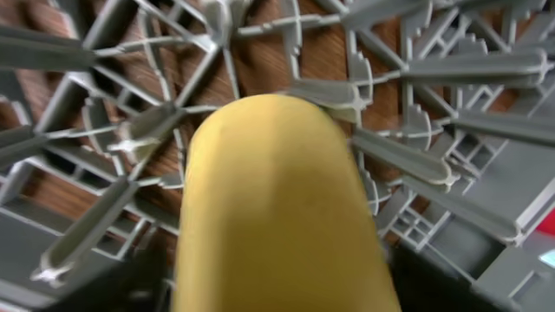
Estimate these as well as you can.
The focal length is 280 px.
Please say distance from gripper finger tip until the yellow cup at column 277, row 199. Report lengths in mm. 29
